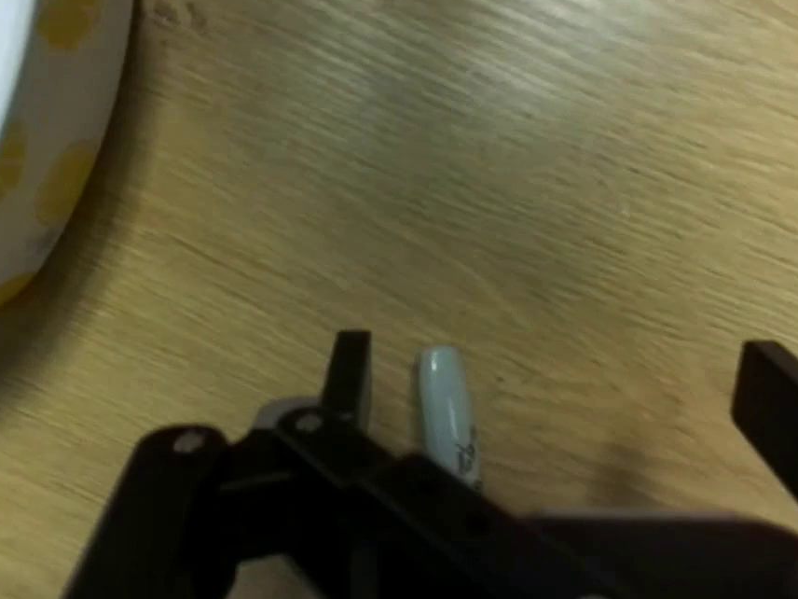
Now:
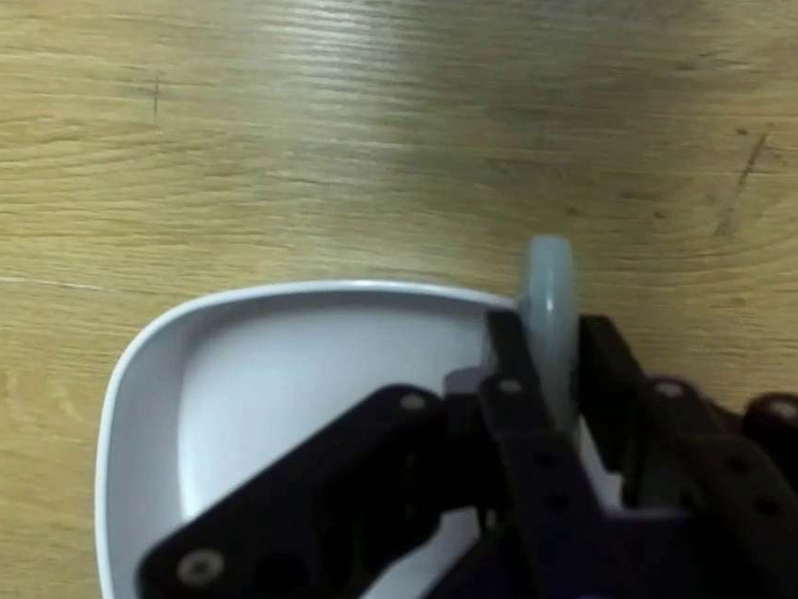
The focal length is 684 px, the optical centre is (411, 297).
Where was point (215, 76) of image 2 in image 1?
out of view
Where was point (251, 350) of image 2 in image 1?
out of view
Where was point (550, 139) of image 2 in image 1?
out of view
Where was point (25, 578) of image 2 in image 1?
out of view
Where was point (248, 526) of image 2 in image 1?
on the gripper
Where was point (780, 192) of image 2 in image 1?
out of view
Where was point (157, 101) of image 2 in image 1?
out of view
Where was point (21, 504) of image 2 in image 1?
out of view
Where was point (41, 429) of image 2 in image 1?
out of view
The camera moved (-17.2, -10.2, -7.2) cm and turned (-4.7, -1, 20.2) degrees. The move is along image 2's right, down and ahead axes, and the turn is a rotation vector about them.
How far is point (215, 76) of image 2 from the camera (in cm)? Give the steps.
In image 1: out of view, so can't triangulate
Estimated depth: about 27.2 cm
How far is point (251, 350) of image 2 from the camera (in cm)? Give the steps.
In image 1: out of view, so can't triangulate
Estimated depth: about 28.7 cm
